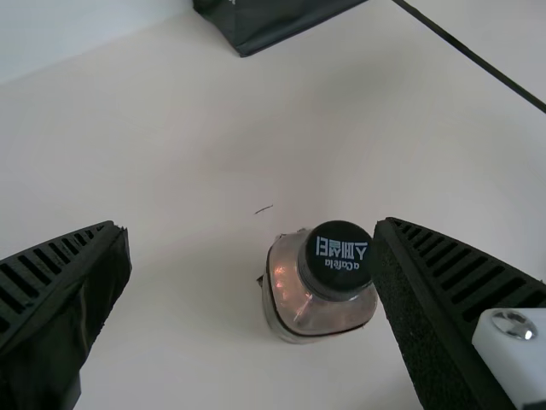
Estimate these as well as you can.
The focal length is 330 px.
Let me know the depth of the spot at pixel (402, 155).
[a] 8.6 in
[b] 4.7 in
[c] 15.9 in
[c] 15.9 in
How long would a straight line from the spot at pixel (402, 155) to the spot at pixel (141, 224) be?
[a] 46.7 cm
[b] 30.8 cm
[b] 30.8 cm
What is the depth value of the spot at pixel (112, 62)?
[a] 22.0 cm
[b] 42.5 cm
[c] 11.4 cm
[b] 42.5 cm
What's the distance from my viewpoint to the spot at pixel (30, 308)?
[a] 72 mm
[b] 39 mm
[a] 72 mm
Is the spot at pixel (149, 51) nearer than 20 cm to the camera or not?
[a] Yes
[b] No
[b] No
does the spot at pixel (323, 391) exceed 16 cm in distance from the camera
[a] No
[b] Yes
[b] Yes
